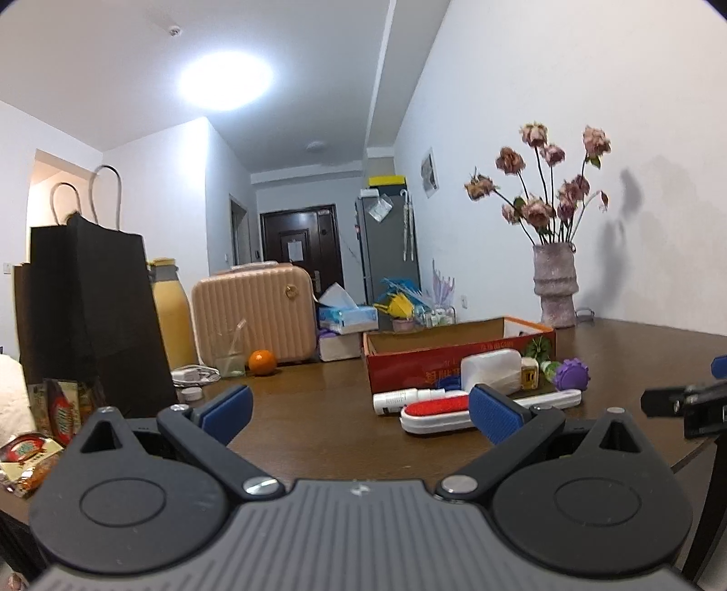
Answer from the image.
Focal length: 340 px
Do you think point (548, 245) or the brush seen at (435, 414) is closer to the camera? the brush seen at (435, 414)
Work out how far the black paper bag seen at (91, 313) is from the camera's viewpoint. approx. 13.1 inches
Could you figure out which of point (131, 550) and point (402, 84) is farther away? point (402, 84)
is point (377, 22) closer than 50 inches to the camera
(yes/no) no
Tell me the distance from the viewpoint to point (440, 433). approx. 14.4 inches
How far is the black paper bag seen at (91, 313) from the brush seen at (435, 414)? approx. 17.5 inches
